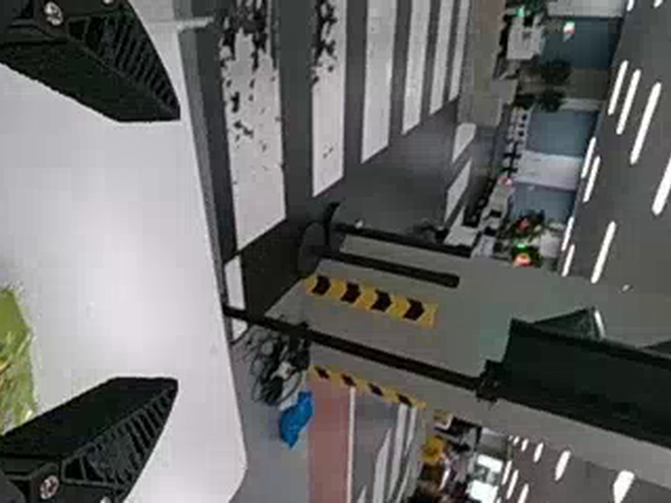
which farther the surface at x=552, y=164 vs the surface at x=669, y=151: surface at x=552, y=164
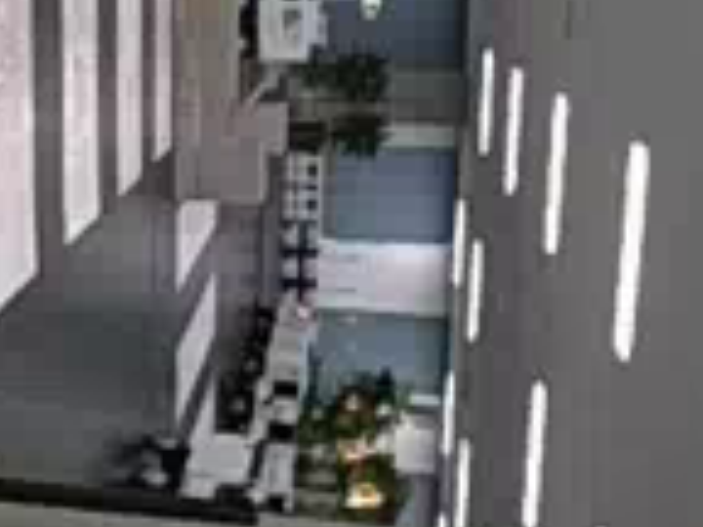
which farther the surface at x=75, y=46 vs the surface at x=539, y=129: surface at x=539, y=129
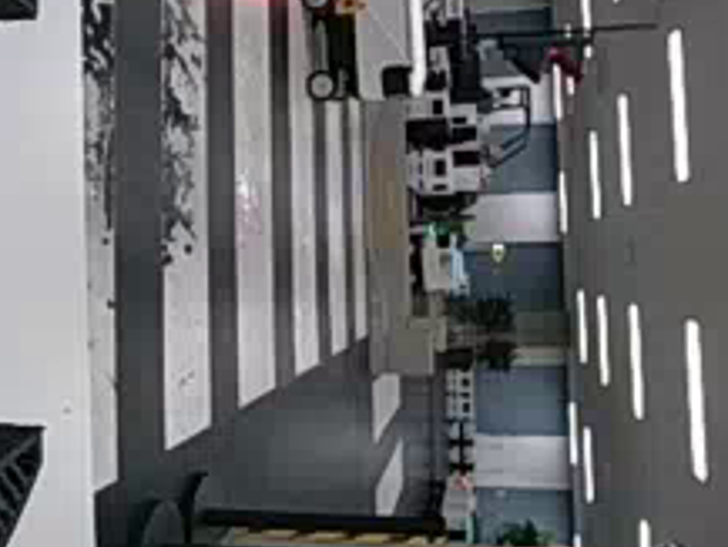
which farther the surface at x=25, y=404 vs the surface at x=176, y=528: surface at x=176, y=528
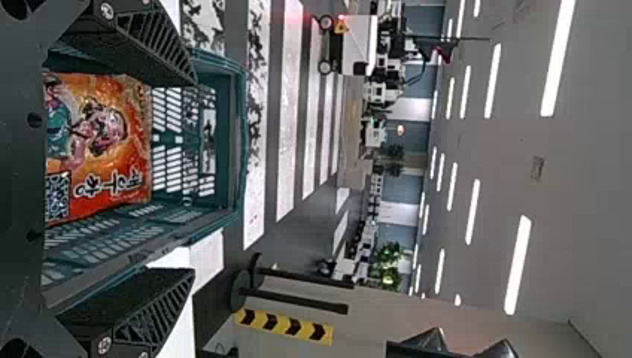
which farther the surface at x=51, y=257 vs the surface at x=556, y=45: surface at x=556, y=45
